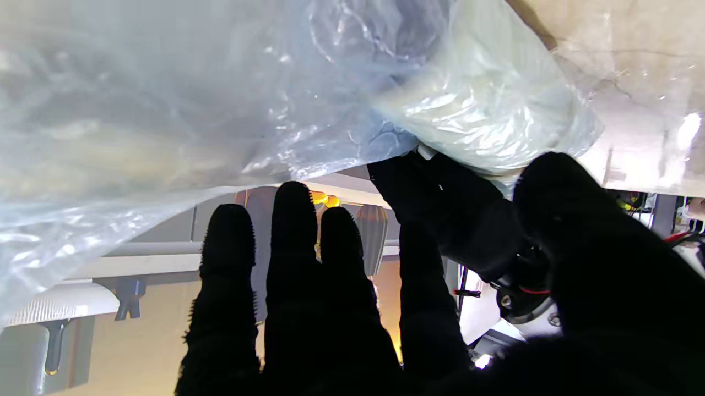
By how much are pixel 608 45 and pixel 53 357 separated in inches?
24.25

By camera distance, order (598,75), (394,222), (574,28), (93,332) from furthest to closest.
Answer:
(394,222), (93,332), (598,75), (574,28)

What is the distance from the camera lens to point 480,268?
21.7 centimetres

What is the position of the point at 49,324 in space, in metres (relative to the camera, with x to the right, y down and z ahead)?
(-0.359, 0.151, 0.351)

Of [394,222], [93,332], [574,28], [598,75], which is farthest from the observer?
[394,222]

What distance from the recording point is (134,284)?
414 mm

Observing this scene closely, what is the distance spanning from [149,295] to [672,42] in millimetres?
588

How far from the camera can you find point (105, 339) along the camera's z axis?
391 mm

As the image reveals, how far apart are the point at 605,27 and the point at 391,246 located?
0.809 m

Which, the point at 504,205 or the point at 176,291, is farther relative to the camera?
the point at 176,291

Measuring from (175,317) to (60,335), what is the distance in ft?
0.421

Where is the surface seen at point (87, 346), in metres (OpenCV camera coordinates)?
(-0.337, 0.190, 0.377)

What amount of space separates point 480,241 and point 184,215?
42.7 cm

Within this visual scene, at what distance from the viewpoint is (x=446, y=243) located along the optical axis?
21.7cm

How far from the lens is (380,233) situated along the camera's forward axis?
0.838 m

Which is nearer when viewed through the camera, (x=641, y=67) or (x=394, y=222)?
(x=641, y=67)

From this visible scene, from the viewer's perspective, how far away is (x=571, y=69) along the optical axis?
0.216 metres

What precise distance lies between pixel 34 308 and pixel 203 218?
0.700ft

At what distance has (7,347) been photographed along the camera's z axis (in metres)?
0.324

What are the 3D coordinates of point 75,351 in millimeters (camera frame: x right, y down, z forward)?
(-344, 192, 369)

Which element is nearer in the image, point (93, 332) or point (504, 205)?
point (504, 205)

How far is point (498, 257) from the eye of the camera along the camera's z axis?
0.211 m

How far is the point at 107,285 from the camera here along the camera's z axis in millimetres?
392
